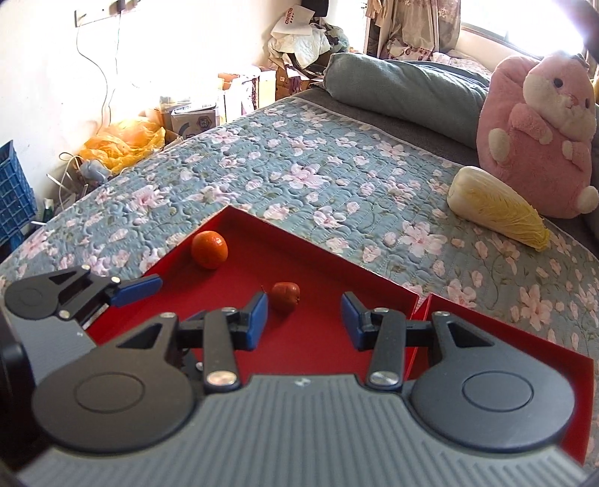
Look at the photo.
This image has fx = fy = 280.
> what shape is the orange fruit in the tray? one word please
round
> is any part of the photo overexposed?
yes, the window at the top right is washed out by bright light.
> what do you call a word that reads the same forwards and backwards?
a palindrome
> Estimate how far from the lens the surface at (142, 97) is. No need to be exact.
approximately 111 centimetres
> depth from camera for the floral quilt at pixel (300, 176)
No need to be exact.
approximately 44 centimetres
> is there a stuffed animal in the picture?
yes, there's a pink one sitting at the right.
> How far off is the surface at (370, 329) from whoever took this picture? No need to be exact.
approximately 9 centimetres
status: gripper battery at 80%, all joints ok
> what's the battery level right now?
the gripper battery is at 80%.
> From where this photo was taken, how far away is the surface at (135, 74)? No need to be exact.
approximately 101 centimetres
